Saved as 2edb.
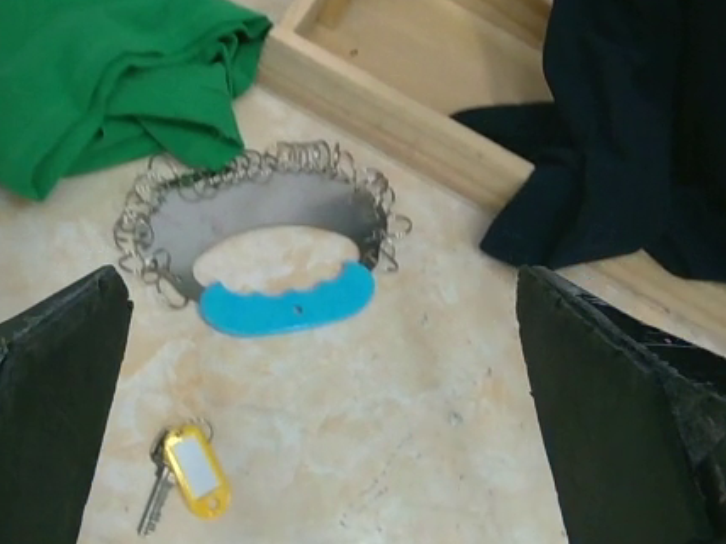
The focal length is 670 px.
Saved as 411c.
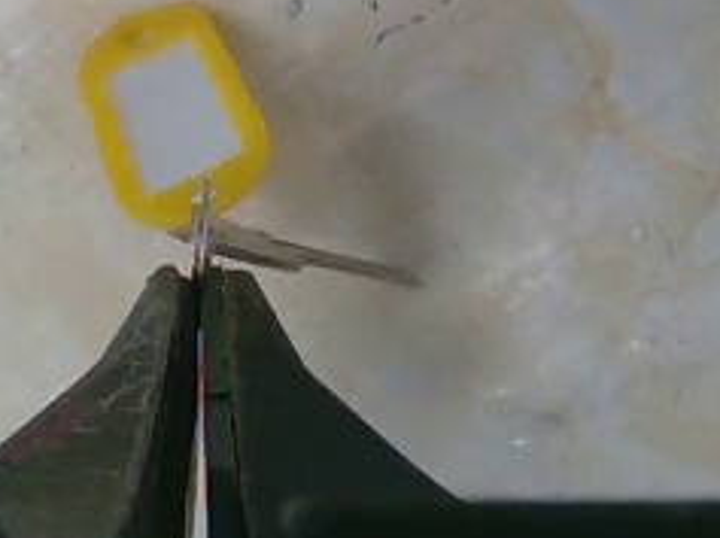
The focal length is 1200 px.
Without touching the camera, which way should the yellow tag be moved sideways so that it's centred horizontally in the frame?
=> Right.
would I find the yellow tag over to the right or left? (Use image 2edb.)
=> Left.
